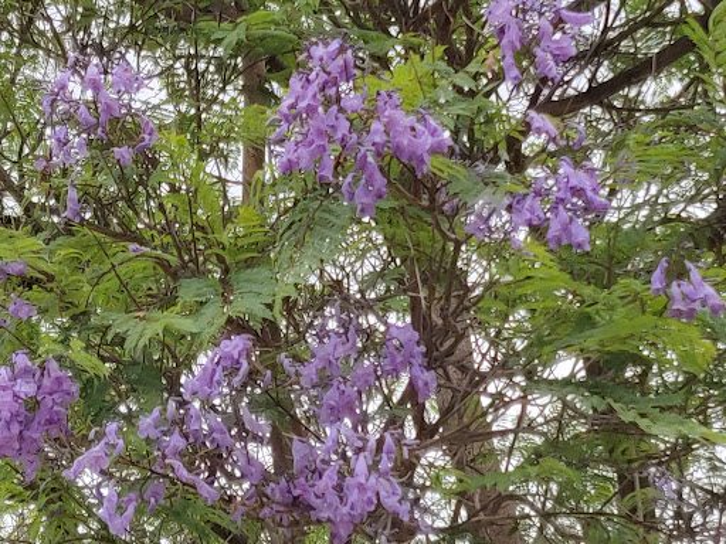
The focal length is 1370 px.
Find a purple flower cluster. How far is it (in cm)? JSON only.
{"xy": [349, 128], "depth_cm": 119.6}
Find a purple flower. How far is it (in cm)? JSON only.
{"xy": [112, 512], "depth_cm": 126.5}
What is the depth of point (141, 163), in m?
1.48
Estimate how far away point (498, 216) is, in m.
1.25
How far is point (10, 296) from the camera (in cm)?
145.7
